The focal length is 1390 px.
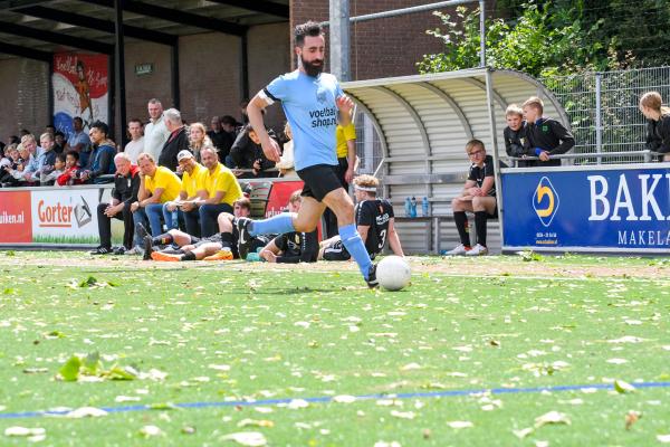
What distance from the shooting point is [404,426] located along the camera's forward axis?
5.21 m

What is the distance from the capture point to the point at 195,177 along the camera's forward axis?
19.5m

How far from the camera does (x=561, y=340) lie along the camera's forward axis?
7789 mm

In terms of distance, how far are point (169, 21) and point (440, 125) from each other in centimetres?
1754

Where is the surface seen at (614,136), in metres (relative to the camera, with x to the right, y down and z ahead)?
(3.94, -1.22, 19.53)

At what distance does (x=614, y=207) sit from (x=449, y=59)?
960 cm

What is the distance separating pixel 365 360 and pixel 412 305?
3110 millimetres

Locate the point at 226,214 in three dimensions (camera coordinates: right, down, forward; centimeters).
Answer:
(-144, -13, 1834)

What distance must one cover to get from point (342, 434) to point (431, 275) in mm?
8737

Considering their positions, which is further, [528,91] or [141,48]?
[141,48]

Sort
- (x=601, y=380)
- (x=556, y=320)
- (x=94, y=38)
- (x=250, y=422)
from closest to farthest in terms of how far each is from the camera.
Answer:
(x=250, y=422)
(x=601, y=380)
(x=556, y=320)
(x=94, y=38)

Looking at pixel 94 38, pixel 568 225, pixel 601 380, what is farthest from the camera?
pixel 94 38

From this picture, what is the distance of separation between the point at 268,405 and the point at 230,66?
32.0 metres

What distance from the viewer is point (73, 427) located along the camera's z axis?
17.2 feet

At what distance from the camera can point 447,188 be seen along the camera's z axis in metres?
19.9

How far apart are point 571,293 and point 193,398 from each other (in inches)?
228

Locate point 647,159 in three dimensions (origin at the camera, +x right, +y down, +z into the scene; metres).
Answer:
(3.79, -0.78, 16.83)

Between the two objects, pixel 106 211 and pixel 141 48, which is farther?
pixel 141 48

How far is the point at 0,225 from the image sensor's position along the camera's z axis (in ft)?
82.9

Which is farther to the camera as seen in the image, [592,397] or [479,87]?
[479,87]

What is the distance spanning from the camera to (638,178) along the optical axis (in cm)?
1596

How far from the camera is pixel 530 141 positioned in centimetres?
1767

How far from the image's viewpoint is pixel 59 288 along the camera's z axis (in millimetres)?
12656
